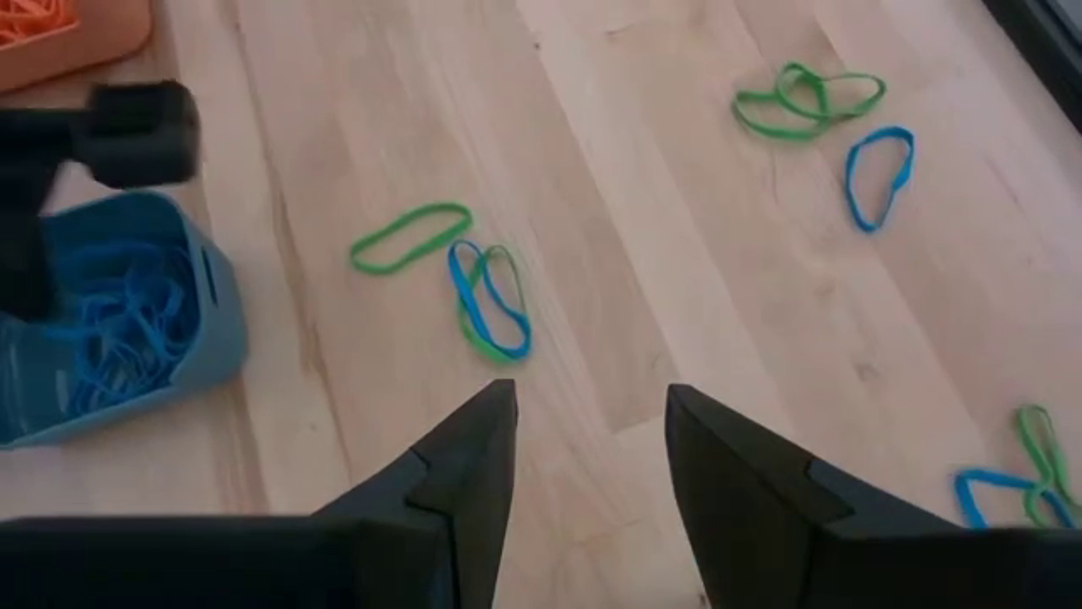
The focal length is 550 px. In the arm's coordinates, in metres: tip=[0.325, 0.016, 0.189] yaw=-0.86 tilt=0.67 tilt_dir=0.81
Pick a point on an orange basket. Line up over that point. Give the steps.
Orange basket: at (98, 32)
Going straight down, the gripper lands at: (588, 452)
Error right in the image ~ -0.306 m
Error up in the image ~ 0.255 m
Image right, in the arm's axes = (cos(yaw), sin(yaw)) = (cos(-0.86), sin(-0.86)) = (0.652, -0.758)
Image up, in the arm's axes = (-sin(yaw), cos(yaw)) = (0.758, 0.652)
Move = error right * image right + error up * image up = -0.306 * (0.652, -0.758) + 0.255 * (0.758, 0.652) = (-0.006, 0.398) m
Target = tip + move = (0.325, 0.016) + (-0.006, 0.398) = (0.319, 0.414) m
Distance to move = sqrt((-0.006)**2 + 0.398**2) = 0.398 m
Lined up to begin with (within 0.02 m)? 0.398 >= 0.02, so no
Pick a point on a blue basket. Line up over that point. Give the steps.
Blue basket: at (137, 217)
Going straight down, the gripper lands at: (588, 452)
Error right in the image ~ -0.239 m
Error up in the image ~ 0.118 m
Image right, in the arm's axes = (cos(yaw), sin(yaw)) = (cos(-0.86), sin(-0.86)) = (0.652, -0.758)
Image up, in the arm's axes = (-sin(yaw), cos(yaw)) = (0.758, 0.652)
Move = error right * image right + error up * image up = -0.239 * (0.652, -0.758) + 0.118 * (0.758, 0.652) = (-0.066, 0.258) m
Target = tip + move = (0.325, 0.016) + (-0.066, 0.258) = (0.259, 0.274) m
Distance to move = sqrt((-0.066)**2 + 0.258**2) = 0.266 m
Lined up to begin with (within 0.02 m)? 0.266 >= 0.02, so no
